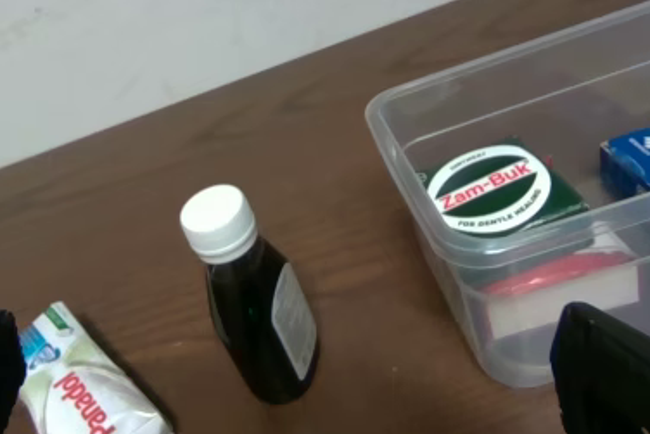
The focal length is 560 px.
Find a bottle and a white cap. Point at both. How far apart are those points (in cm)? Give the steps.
Bottle: at (263, 322), depth ~ 25.3 cm
White cap: at (218, 215), depth ~ 23.8 cm
Offset across the image ~ 5.4 cm
Depth offset = 25.3 - 23.8 = 1.5 cm
Total distance = sqrt(offset across the image**2 + depth offset**2) = sqrt(5.4**2 + 1.5**2) = 5.6 cm
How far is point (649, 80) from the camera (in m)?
0.315
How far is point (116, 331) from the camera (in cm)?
36.1
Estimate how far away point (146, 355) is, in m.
0.336
